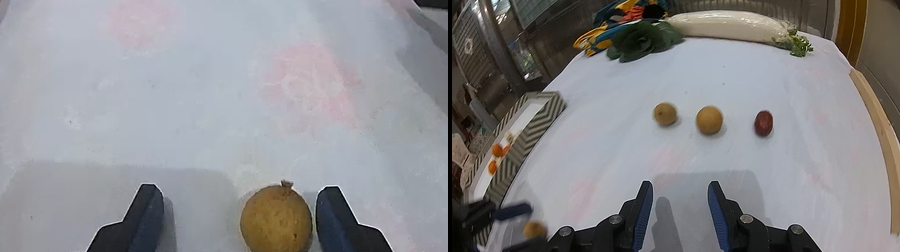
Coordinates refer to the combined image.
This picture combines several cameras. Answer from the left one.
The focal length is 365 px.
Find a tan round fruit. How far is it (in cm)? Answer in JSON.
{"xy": [276, 223], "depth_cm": 10.5}
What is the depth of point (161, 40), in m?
0.167
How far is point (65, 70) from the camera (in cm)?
15.5
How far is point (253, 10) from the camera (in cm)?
18.3
